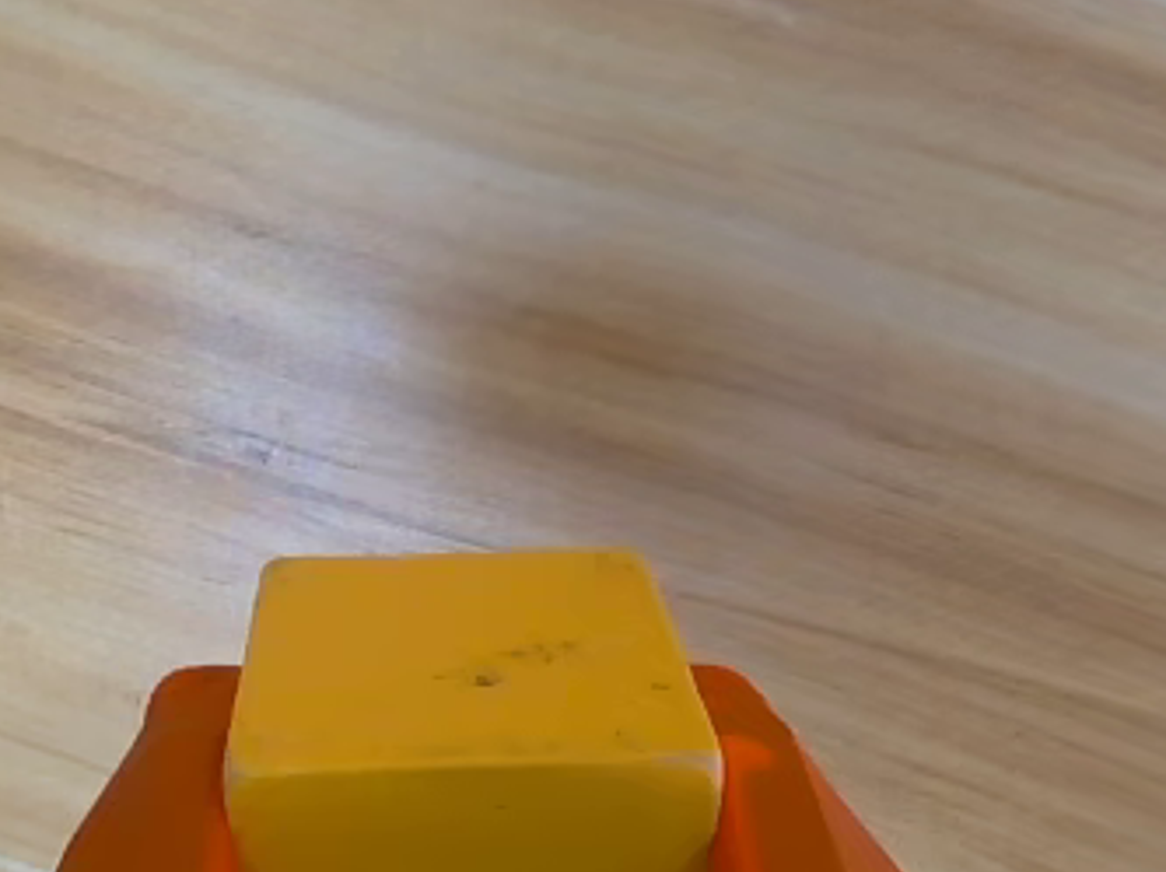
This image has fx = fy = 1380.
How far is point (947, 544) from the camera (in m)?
0.243
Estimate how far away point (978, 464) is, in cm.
23.7
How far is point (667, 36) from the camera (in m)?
0.219
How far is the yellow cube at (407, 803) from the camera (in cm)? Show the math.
True span ≈ 4.1 cm
Endpoints: (229, 803), (716, 803)
Span in the image = 716 − 229 = 487 px
Distance from the camera = focal length × true span / span in the image = 1380 × 4.1 / 487 = 11.6 cm
